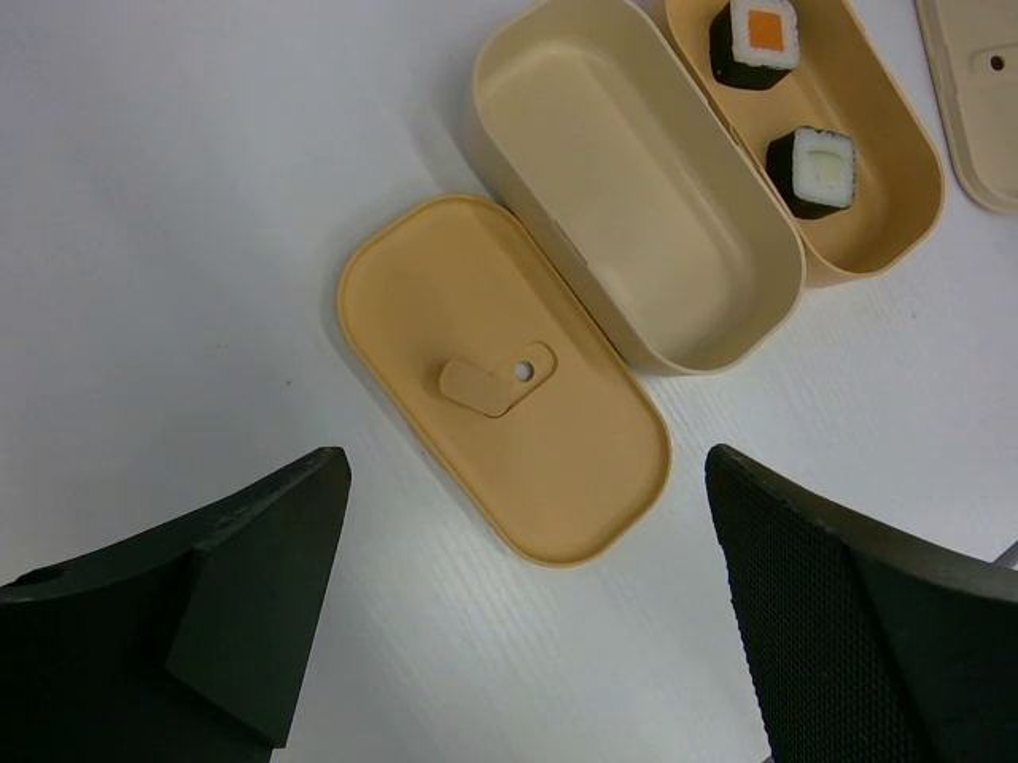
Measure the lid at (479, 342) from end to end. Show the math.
Physical size ≈ 18.6 cm
Endpoints: (392, 225), (621, 533)
Size in pixels = √((621 - 392)² + (533 - 225)²) = 384 px
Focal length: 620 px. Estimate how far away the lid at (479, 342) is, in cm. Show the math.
Depth = focal length · physical size / size in pixels = 620 · 18.6 / 384 = 30.0 cm
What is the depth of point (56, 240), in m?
0.261
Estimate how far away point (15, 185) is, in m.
0.259
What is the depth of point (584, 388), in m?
0.310
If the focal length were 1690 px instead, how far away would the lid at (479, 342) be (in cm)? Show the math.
Depth = focal length · physical size / size in pixels = 1690 · 18.6 / 384 = 81.9 cm
